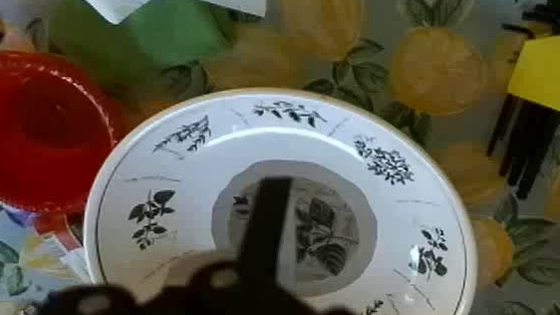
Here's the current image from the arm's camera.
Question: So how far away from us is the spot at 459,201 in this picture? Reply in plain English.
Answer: The depth at the spot at 459,201 is 58.1 cm.

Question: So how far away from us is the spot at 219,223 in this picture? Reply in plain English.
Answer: The depth at the spot at 219,223 is 66.4 cm.

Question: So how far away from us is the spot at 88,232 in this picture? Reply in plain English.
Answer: The depth at the spot at 88,232 is 60.3 cm.

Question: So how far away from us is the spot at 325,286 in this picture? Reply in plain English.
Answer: The depth at the spot at 325,286 is 69.2 cm.

